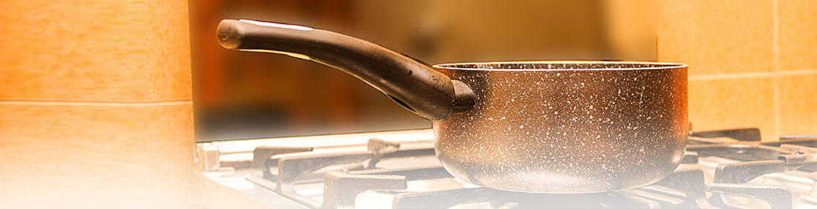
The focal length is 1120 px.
Compute the depth of the curved handle at (x=356, y=61) in camera coordinates. Answer in a sentence.
From the look of it, the curved handle at (x=356, y=61) is 66.9 cm from the camera.
how far apart the curved handle at (x=356, y=61) and the point at (x=49, y=112)
Answer in a sentence.
As the crow flies, the curved handle at (x=356, y=61) to the point at (x=49, y=112) is 46.4 cm.
Not the pixel distance, the real one: how far is the saucepan at (x=515, y=108) from the pot rim at (x=495, y=63)? Answer in a sentence.
The distance of the saucepan at (x=515, y=108) from the pot rim at (x=495, y=63) is about 13.2 cm.
What distance separates the point at (x=68, y=177) from the point at (x=376, y=28)? Answer in a sentence.
The straight-line distance between the point at (x=68, y=177) and the point at (x=376, y=28) is 33.2 cm.
Please report the distance between the lens and the saucepan at (x=515, y=108). Answer in a sentence.
Relative to the camera, the saucepan at (x=515, y=108) sits at a depth of 69.6 cm.
From the camera's viewpoint, is the pot rim at (x=495, y=63) closer in than the point at (x=113, y=136)? Reply YES or NO.
YES
50 cm: is the point at (x=49, y=112) farther than that from the camera? Reply YES or NO.
YES
So how far away from us is the point at (x=68, y=177) in this picture? Answer in a sentence.
Seen from the camera, the point at (x=68, y=177) lies at a depth of 103.1 cm.
